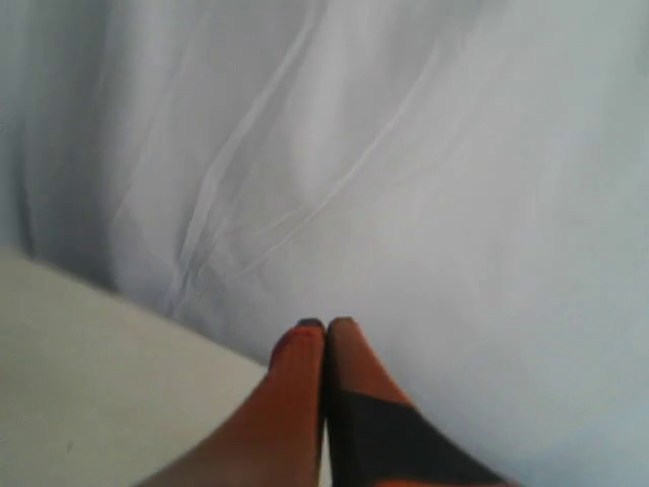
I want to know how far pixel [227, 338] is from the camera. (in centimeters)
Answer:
By my estimate, pixel [227, 338] is 89.4 cm from the camera.
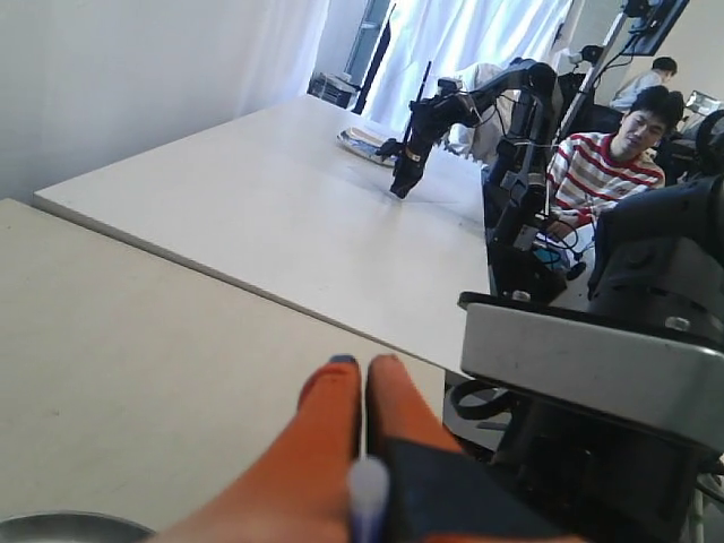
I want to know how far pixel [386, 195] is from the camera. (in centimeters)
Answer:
By my estimate, pixel [386, 195] is 147.1 cm from the camera.
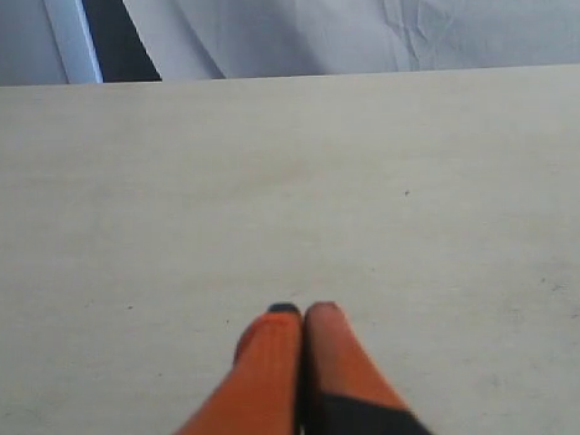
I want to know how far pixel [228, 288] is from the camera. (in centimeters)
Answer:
By my estimate, pixel [228, 288] is 40.0 cm from the camera.
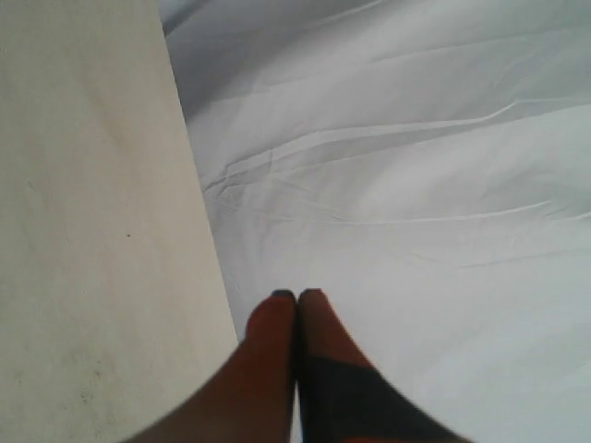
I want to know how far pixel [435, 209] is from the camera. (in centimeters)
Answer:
By my estimate, pixel [435, 209] is 80.0 cm from the camera.
